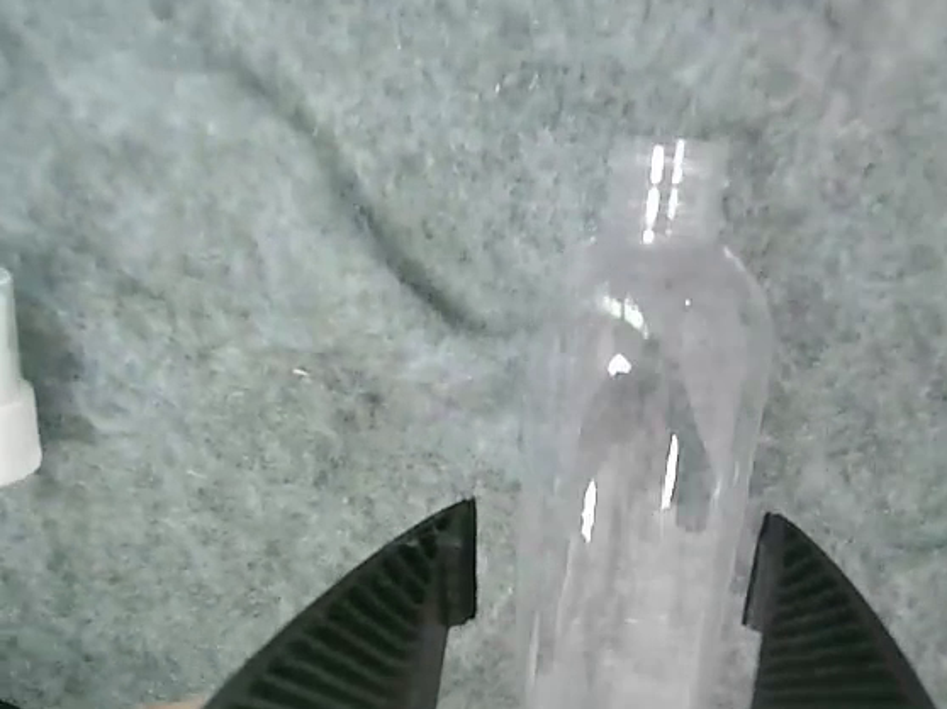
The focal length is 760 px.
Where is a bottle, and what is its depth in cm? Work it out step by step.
Position in the image: (650, 374)
Edges: (525, 430), (751, 467)
Size in pixels = √((751 − 525)² + (467 − 430)²) = 229 px
Actual size ≈ 5.2 cm
Depth = focal length × actual size ÷ size in pixels = 760 × 5.2 ÷ 229 = 17.3 cm
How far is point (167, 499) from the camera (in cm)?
18.0
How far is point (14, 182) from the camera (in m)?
0.151
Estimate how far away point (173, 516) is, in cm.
18.2
